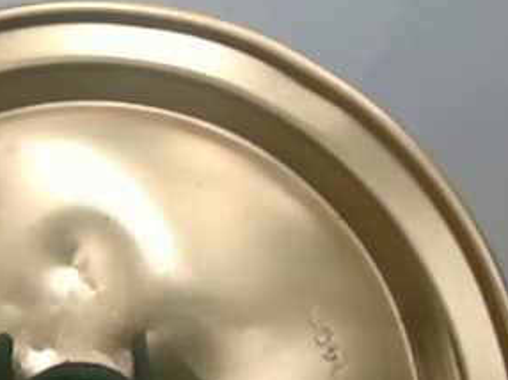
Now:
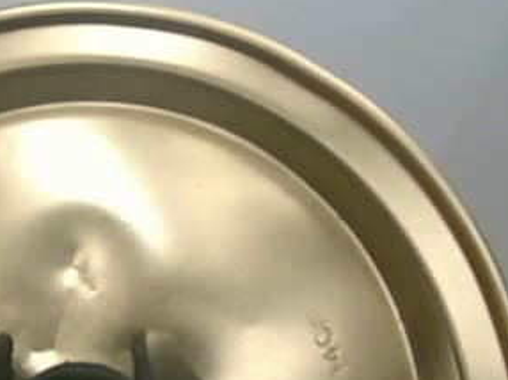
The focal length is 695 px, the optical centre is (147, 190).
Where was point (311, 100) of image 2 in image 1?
moved
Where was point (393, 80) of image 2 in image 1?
out of view
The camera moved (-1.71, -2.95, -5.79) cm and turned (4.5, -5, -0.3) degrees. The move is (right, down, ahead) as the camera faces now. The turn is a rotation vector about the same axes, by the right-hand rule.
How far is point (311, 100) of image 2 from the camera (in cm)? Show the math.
Same point in image 1: it moved, so can't triangulate
Depth by eye ≈ 13.6 cm
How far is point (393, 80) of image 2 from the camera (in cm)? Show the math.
Same point in image 1: out of view, so can't triangulate
Depth by eye ≈ 53.3 cm
